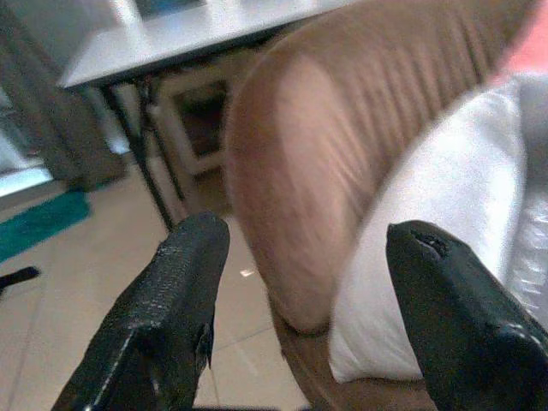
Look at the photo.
<question>How far is it from the spot at (402, 233) over to the grey pillow at (445, 215)? [mm] Roughly is fine. It may not be in the frame, in which case answer "can't see it".</question>
<answer>About 313 mm.</answer>
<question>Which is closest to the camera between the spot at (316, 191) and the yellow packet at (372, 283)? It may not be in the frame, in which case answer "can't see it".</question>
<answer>can't see it</answer>
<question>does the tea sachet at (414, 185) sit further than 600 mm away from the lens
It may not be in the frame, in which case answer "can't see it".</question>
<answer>can't see it</answer>
